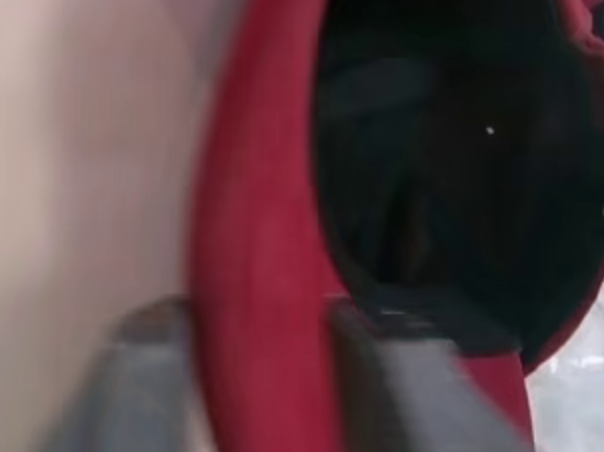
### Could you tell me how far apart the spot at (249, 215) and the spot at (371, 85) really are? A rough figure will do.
Around 7 centimeters.

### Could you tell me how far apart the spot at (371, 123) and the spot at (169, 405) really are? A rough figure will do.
Around 10 centimeters.

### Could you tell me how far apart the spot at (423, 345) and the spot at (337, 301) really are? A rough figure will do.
Around 2 centimeters.

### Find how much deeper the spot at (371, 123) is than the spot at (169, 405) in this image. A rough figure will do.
9 centimeters, approximately.

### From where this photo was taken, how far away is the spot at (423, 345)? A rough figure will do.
I'd estimate 9 centimeters.

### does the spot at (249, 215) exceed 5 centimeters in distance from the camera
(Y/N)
Y

